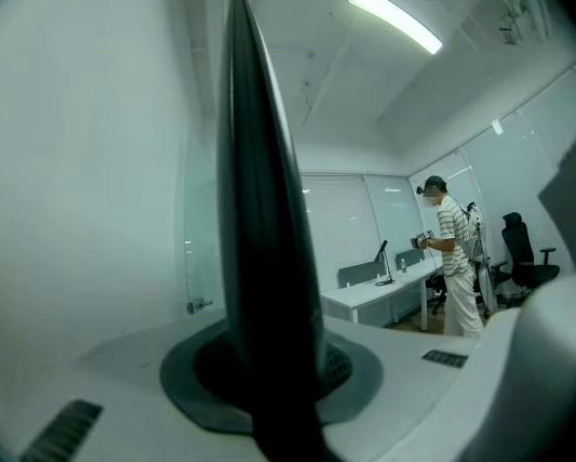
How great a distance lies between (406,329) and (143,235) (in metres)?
3.066

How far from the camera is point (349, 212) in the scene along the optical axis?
2303mm

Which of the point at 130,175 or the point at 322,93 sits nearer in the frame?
the point at 130,175

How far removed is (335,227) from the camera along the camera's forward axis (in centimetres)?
220.1

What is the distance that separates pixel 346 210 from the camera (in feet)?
7.524

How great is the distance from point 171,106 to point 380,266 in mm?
2945

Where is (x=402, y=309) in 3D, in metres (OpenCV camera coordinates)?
(1.905, 1.297, 2.309)

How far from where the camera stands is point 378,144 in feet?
8.957

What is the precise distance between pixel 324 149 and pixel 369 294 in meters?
2.064

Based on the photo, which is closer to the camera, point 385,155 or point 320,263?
point 320,263

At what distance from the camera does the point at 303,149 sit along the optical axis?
7.330 feet

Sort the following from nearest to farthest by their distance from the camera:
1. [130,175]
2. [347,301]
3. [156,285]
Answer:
[130,175] → [156,285] → [347,301]

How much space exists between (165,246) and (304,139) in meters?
2.319

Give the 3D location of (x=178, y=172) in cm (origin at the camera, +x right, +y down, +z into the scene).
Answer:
(-80.1, -43.3, 100.6)

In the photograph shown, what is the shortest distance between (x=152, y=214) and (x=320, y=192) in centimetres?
199.6

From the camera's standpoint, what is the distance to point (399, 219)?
2.556 metres

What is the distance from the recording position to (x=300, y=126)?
231.1 centimetres

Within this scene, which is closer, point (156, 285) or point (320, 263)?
point (156, 285)

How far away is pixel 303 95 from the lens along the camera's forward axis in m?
2.060

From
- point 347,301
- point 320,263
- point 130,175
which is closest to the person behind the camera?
point 130,175

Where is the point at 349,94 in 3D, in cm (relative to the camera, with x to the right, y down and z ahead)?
(106.1, -219.9, 213.4)

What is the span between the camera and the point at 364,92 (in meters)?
2.105

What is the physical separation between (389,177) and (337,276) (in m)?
2.027
